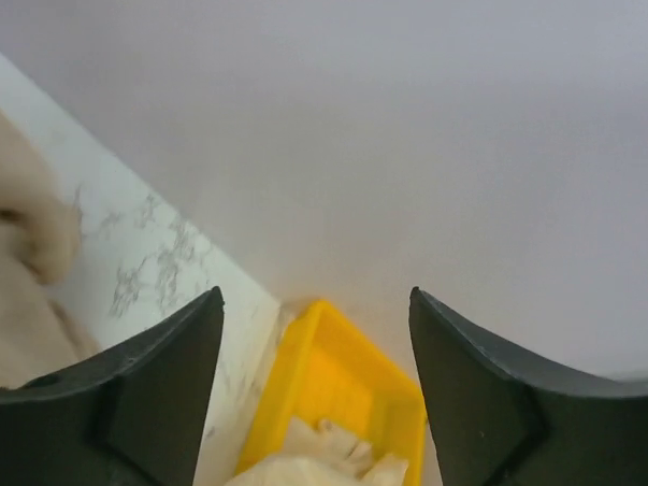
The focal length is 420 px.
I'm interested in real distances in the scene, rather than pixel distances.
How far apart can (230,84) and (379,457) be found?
0.49 metres

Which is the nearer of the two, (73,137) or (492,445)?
(492,445)

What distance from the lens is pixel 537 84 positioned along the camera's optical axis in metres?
0.28

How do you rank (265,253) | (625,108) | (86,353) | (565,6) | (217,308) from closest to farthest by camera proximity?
1. (217,308)
2. (565,6)
3. (625,108)
4. (86,353)
5. (265,253)

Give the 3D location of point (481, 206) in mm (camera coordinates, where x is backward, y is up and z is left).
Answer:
(-359, 31, -135)

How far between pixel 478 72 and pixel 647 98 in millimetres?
106

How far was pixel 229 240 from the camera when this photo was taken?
476mm

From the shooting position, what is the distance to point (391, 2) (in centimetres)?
26.8

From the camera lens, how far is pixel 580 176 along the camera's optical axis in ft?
1.04

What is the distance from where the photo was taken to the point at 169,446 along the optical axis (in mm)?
97

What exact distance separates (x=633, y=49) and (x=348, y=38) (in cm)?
17.6

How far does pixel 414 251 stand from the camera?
416mm

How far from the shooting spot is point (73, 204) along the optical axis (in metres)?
0.38

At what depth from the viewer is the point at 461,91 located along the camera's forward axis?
0.30m

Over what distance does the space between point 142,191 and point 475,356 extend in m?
0.42

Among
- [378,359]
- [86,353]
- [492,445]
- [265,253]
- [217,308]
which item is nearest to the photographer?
[492,445]

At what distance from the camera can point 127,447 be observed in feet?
0.25

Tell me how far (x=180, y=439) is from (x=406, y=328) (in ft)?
1.41

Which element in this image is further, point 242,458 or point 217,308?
point 242,458

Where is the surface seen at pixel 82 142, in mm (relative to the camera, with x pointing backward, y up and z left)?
(-405, 98, 236)

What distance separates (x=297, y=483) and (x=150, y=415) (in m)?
0.32

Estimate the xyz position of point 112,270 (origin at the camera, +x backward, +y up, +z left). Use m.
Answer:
(-0.387, -0.025, 0.197)
